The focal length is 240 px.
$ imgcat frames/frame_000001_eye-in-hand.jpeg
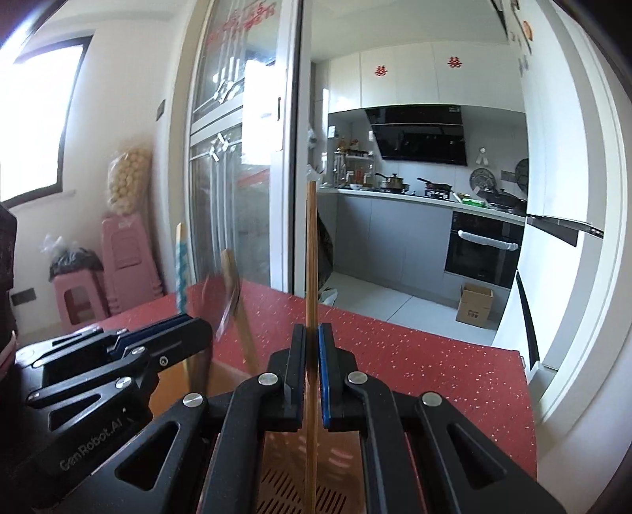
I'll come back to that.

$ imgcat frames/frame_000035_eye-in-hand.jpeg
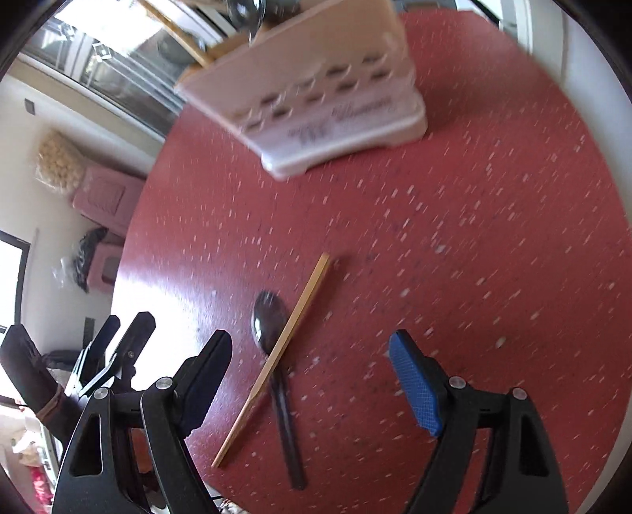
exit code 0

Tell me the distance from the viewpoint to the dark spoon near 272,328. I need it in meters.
0.18
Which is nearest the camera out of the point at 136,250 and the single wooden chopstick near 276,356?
single wooden chopstick near 276,356
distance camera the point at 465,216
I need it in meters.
0.14
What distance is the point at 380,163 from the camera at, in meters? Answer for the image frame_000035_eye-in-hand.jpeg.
0.17
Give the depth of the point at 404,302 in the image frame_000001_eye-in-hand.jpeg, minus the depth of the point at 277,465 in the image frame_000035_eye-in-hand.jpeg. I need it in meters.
1.56
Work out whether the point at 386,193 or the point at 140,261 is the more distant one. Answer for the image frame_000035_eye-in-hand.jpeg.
point at 140,261
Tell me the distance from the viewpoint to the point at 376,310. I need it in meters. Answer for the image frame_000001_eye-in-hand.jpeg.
1.62
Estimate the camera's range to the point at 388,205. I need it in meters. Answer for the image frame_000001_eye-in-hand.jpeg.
1.79
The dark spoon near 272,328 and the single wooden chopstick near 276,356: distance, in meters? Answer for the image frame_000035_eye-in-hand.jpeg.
0.02
